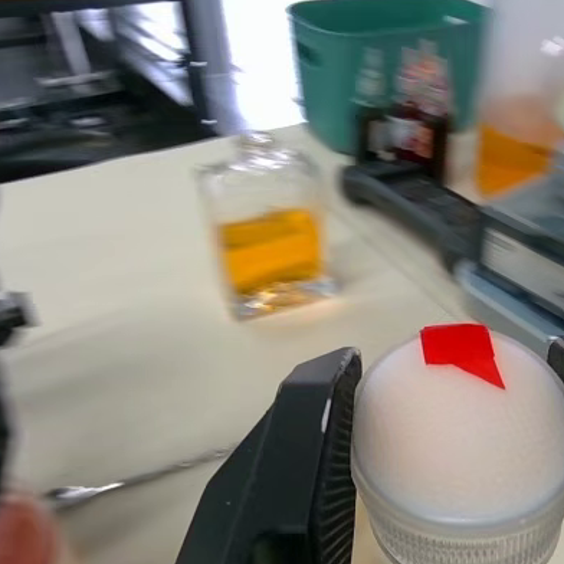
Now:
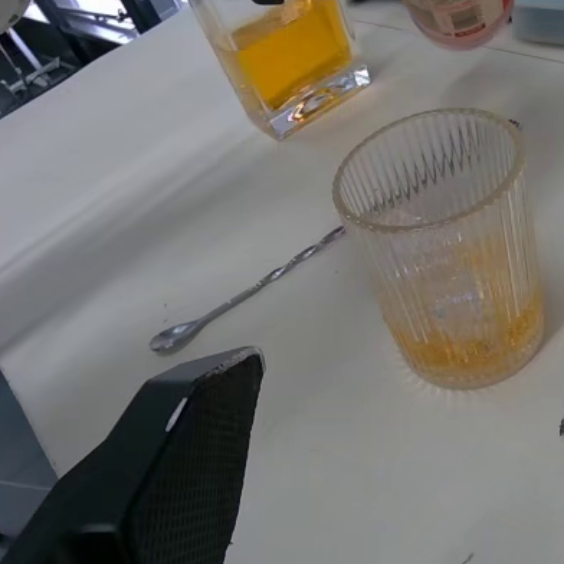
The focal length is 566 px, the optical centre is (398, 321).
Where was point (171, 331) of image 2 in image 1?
[62, 493]
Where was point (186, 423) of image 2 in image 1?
on the gripper
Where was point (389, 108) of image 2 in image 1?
[338, 329]
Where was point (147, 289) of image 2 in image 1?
[62, 434]
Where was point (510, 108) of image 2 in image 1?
hidden
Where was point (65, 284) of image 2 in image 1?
out of view
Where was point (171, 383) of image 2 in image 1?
on the gripper
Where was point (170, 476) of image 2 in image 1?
on the gripper
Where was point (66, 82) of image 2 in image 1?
[83, 168]
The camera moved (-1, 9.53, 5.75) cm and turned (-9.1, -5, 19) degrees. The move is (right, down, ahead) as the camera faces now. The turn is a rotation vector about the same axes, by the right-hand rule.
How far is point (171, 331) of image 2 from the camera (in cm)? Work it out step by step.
Match in image 1: (62, 493)
Lens distortion: small
With the camera's turn undone = (62, 493) rotated by (9.1, 5, -19) degrees = (191, 478)
Parallax in y = 478 - 331 = 147 px
Pixels from centre = 478 - 321 = 157 px
Depth = (focal length * move down - pixels from centre * move ahead) / parallax = (566 * 9.53 - 157 * 5.75) / 147 = (5393.98 - 902.75) / 147 = 4491.23 / 147 = 30.6 cm
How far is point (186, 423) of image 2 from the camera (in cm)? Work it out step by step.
Match in image 1: it moves with the camera, so can't triangulate
Depth ~ 6.9 cm
